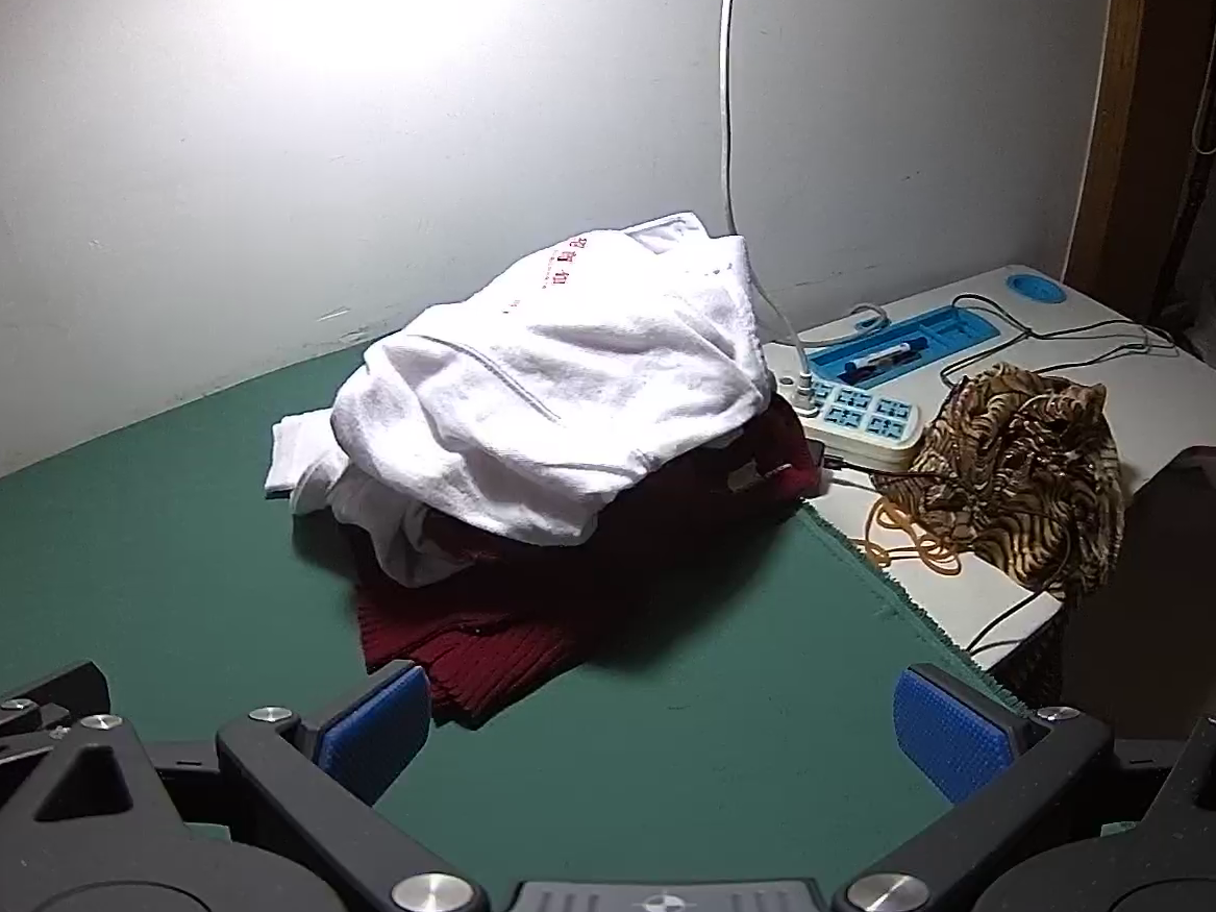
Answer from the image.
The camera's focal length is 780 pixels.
Query: Which way, left or right, should the power strip be pushed, as seen from the camera, to bring it to the middle of the picture?
Options: left | right
Result: left
Query: Would lifting the tiger-striped cloth @ (1014, 475) straight up in the picture leave it on the right side of the image?
Options: no | yes
Result: yes
